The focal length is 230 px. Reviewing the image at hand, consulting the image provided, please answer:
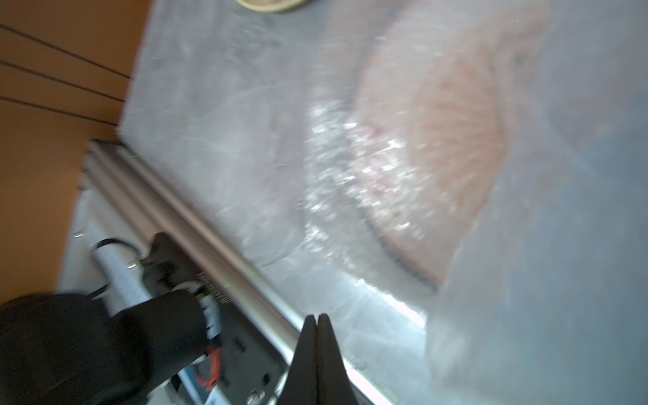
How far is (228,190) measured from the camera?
0.715 ft

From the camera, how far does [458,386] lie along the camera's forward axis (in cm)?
13.7

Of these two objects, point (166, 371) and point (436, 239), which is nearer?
point (436, 239)

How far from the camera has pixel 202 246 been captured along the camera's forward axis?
0.237 metres

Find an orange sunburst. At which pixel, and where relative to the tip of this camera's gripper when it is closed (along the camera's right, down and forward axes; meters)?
[439,140], offset (0.076, -0.085, 0.048)

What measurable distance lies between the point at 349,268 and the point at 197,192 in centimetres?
17.3

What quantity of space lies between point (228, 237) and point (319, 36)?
0.181 metres

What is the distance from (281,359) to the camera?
0.190m

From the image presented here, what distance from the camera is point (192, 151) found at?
0.241 m

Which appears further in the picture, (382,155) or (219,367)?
(219,367)

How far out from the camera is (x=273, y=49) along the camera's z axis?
197mm

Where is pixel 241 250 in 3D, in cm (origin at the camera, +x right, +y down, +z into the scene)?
(-7.1, 4.5, 21.2)

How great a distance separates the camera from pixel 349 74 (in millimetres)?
168

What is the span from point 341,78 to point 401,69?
0.042 meters

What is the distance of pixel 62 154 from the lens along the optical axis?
32.7cm

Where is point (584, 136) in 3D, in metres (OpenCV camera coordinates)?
(0.136, -0.030, 0.115)

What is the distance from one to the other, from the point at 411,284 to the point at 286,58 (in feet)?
0.620

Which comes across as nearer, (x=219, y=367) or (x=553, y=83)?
(x=553, y=83)
